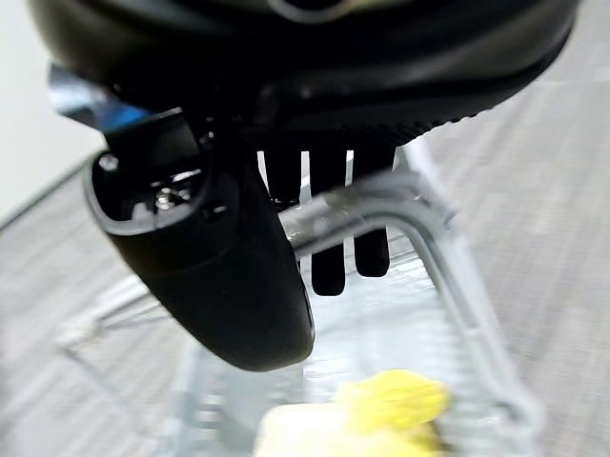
**Question:** The spot at pixel column 464, row 191 is how far from the spot at pixel column 438, row 288 (centimetres)?
**Answer:** 80 cm

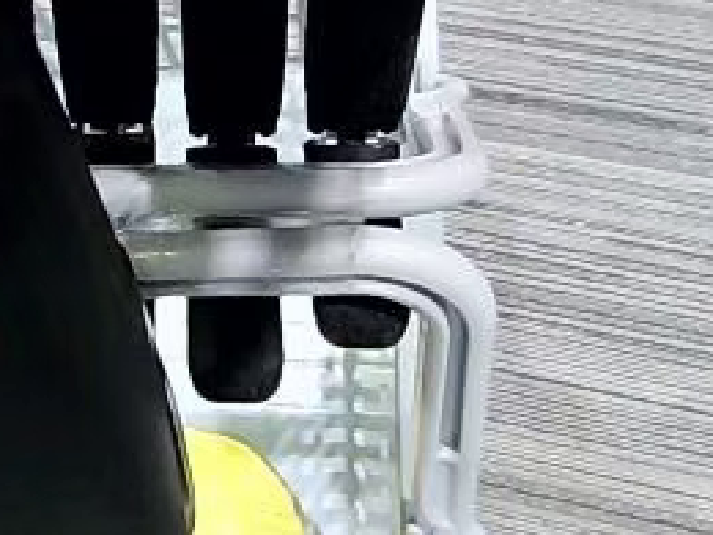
**Question:** The spot at pixel column 58, row 190 is how far from the spot at pixel column 708, row 198 (centimetres)?
**Answer:** 79 cm

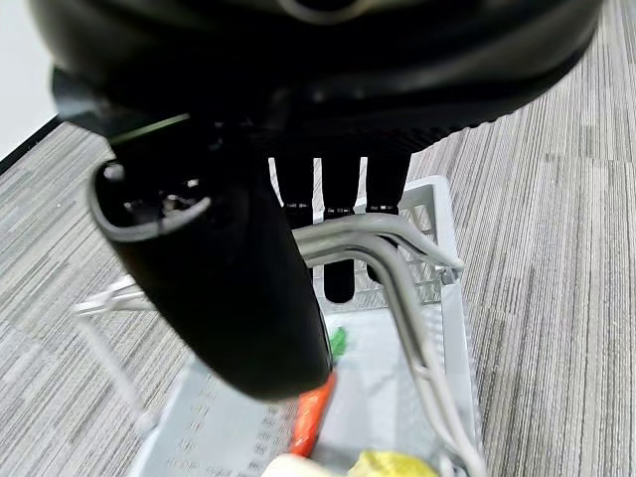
**Question:** The spot at pixel column 459, row 166 is how far from the spot at pixel column 580, row 300 (centimetres)?
**Answer:** 45 cm

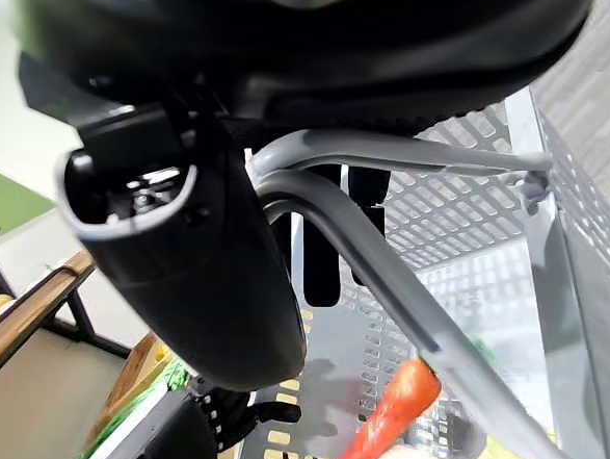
**Question:** The spot at pixel column 365, row 396 is how far from the spot at pixel column 585, row 380 (centimetres)?
**Answer:** 25 cm

